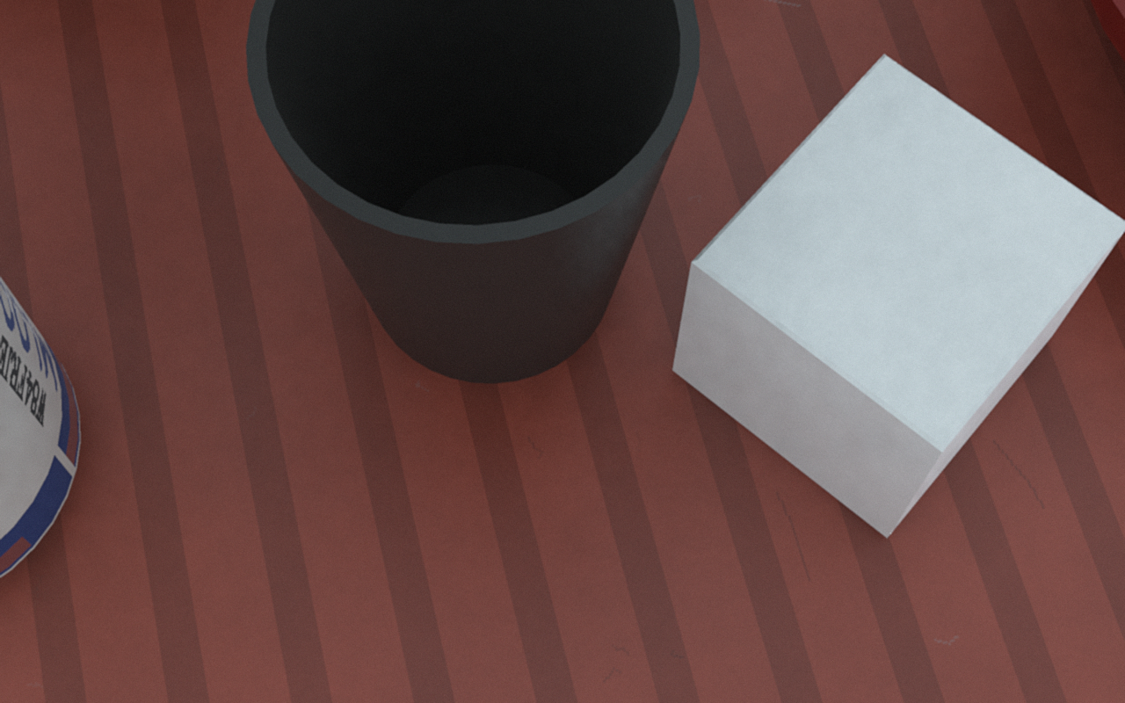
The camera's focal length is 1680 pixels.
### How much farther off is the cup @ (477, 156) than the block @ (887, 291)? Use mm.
57

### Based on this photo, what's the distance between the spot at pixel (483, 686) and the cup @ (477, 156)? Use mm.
104

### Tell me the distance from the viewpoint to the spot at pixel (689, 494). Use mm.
312

